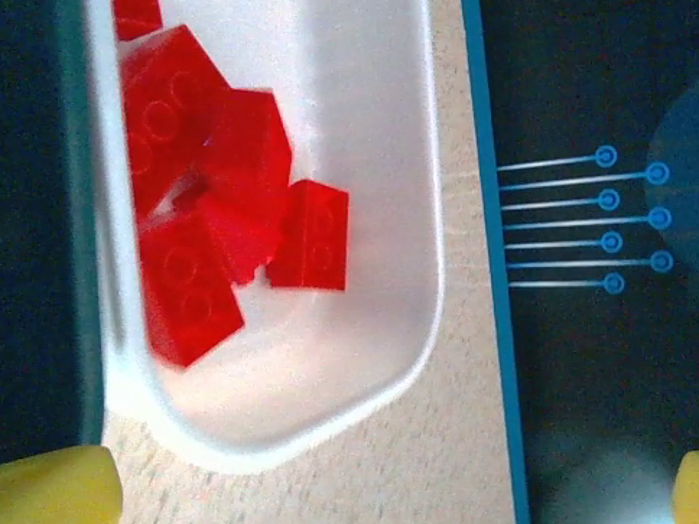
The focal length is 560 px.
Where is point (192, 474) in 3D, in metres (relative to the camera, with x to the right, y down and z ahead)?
(-0.062, 0.084, 0.224)

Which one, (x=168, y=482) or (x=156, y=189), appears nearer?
(x=156, y=189)

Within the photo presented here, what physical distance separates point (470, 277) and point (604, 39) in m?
0.223

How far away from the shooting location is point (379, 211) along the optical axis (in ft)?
0.890

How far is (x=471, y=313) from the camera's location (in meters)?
0.444

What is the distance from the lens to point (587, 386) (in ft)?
1.668

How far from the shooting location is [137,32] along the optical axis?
18.5 centimetres

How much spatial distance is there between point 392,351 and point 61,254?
15.2cm

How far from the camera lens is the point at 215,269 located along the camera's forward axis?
204 mm

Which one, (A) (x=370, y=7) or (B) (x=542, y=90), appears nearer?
(A) (x=370, y=7)

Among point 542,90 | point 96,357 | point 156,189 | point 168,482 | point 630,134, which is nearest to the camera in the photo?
point 96,357

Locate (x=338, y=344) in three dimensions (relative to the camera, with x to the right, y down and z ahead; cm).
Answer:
(-0.5, 3.8, 26.3)

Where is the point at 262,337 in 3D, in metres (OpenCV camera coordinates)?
(-0.039, 0.034, 0.255)

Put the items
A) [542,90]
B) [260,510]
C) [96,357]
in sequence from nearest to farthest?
[96,357], [260,510], [542,90]

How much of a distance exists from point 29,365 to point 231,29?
0.167 metres

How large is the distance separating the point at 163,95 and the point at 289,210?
74 millimetres

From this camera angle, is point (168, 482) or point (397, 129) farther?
point (397, 129)

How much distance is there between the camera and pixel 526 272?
1.713 feet

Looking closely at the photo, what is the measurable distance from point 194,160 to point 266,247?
1.98 inches

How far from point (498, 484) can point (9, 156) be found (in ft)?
1.523

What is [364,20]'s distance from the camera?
0.875ft

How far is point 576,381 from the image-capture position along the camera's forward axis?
20.20 inches

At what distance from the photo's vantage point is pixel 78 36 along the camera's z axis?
0.125 meters
